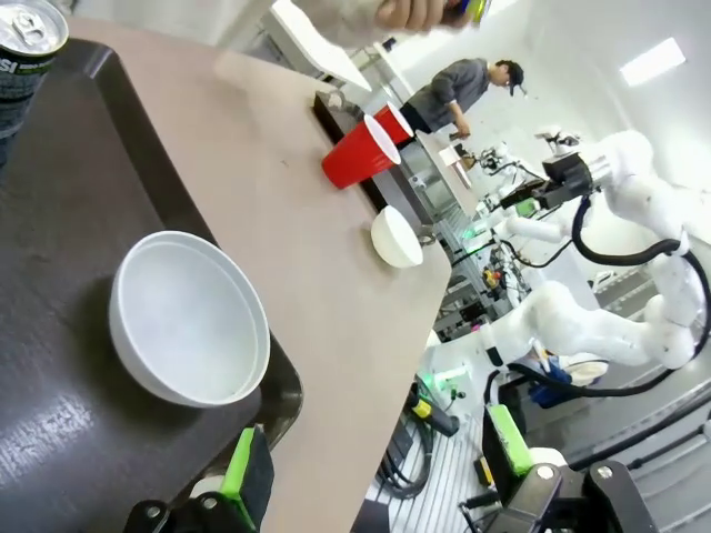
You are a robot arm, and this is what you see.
1. Seen from the camera, which is farther off, the spot at (602, 40) or the spot at (531, 48)? Format: JSON
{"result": "spot at (531, 48)"}
2. Which one's further back, the spot at (48, 488) or the spot at (620, 138)? Format: JSON
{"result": "spot at (620, 138)"}
3. Let me know the depth of the spot at (607, 40). Answer in feet. No need to be exact. Format: JSON
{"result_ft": 10}
4. How distant is the spot at (48, 488) from the spot at (531, 48)? Answer in feet. No need to be exact. Format: JSON
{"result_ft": 15}
5. Tell me how far into the scene the spot at (487, 237) sits, measured from the camera. Answer in feet. No need to be exact. Format: JSON
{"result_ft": 9}
